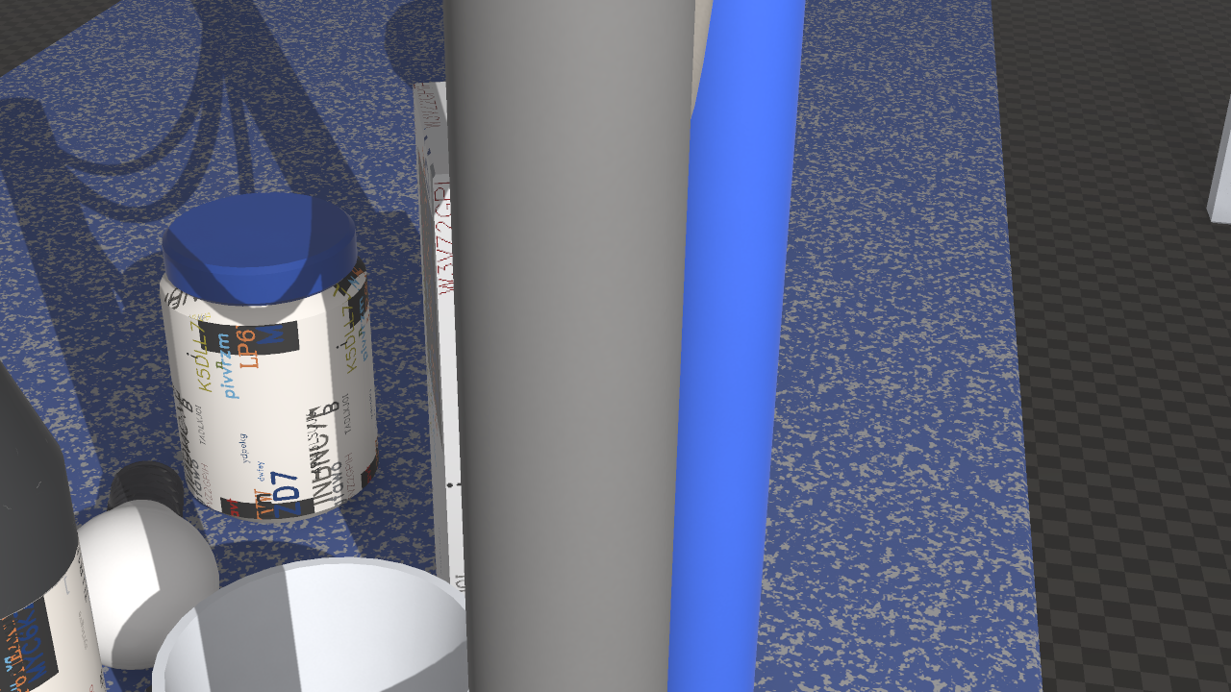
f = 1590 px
From the viewpoint of this photo, the bulb at [143, 565] is 19.6 inches away.
The z-distance from the camera to the spot at pixel [718, 434] is 14.8 inches.
The depth at the jar at [270, 355] is 21.9 inches.
The camera sees the spot at pixel [3, 99] at a depth of 38.8 inches.
Taking depth into account, the bulb at [143, 565] and the jar at [270, 355] are 3.6 inches apart.
